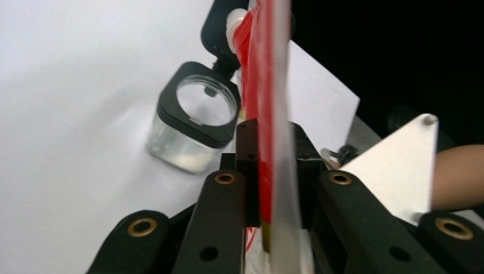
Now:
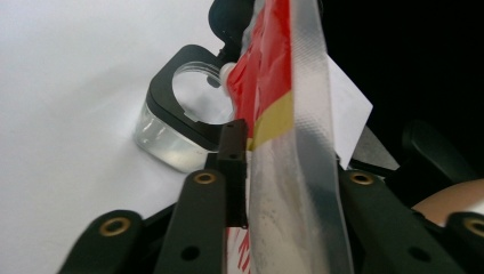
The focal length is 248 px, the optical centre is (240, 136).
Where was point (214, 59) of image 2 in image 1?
[209, 72]
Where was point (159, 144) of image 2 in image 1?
[169, 151]
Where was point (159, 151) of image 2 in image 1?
[170, 157]
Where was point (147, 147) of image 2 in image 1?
[160, 154]
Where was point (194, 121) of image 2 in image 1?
[200, 125]
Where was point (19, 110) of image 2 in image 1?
[48, 133]
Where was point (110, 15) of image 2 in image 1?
[113, 44]
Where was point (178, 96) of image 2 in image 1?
[183, 106]
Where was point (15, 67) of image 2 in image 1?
[41, 98]
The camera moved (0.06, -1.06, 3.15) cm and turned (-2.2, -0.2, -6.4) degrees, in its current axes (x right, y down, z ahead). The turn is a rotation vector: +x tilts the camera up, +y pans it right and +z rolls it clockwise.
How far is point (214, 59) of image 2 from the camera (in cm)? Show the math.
In image 1: (209, 72)
Lens distortion: small
With the camera's turn undone = (209, 72) rotated by (2.2, 0.2, 6.4) degrees = (217, 59)
Parallax in x = 217 − 214 = 3 px, too small to triangulate
Depth by eye ≈ 20.7 cm
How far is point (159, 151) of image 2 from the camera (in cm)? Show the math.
In image 1: (170, 157)
Lens distortion: small
With the camera's turn undone = (170, 157) rotated by (2.2, 0.2, 6.4) degrees = (170, 140)
Parallax in x = 170 − 159 = 11 px
Pixels from centre = 170 − 240 = -70 px
Depth = (focal length × move right − pixels from centre × move ahead) / parallax = (248 × 0.06 − (-70) × 3.15) / 11 = (14.88 − (-220.5)) / 11 = 235.38 / 11 = 21.4 cm
